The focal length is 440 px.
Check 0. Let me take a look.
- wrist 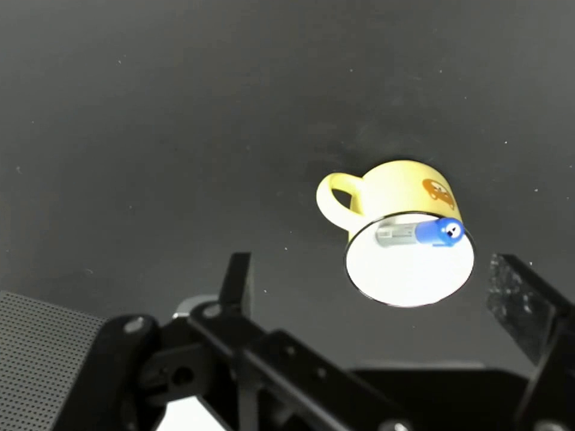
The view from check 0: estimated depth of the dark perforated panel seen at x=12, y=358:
89.5cm
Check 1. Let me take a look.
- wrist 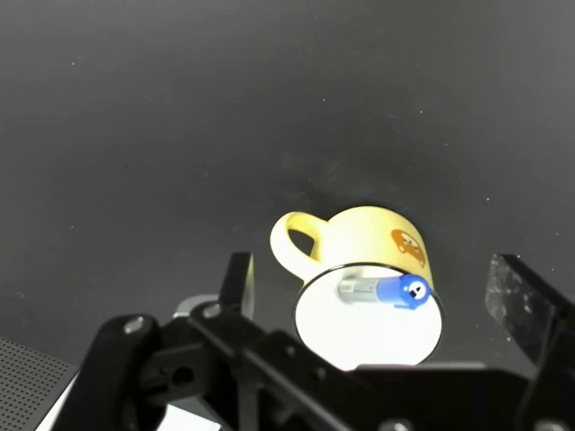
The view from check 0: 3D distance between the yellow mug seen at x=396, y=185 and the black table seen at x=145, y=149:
22.4cm
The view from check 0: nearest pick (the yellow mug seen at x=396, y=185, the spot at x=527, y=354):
the spot at x=527, y=354
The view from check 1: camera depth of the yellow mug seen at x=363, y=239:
29.1cm
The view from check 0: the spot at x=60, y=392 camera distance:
87.5cm
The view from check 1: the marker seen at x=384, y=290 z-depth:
25.1cm
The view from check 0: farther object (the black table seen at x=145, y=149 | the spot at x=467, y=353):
the spot at x=467, y=353
